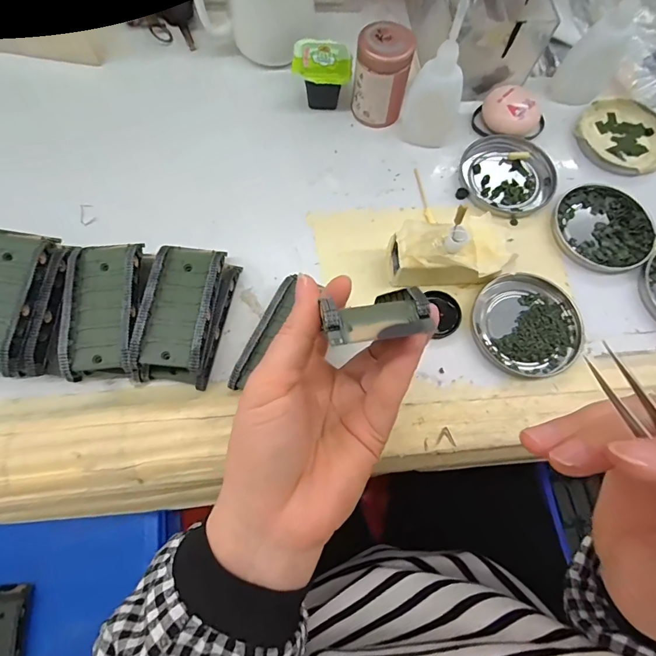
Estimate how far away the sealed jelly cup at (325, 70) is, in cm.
36.0
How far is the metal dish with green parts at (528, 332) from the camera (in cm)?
30.0
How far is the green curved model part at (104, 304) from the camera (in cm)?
28.5
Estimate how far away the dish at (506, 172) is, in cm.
35.0
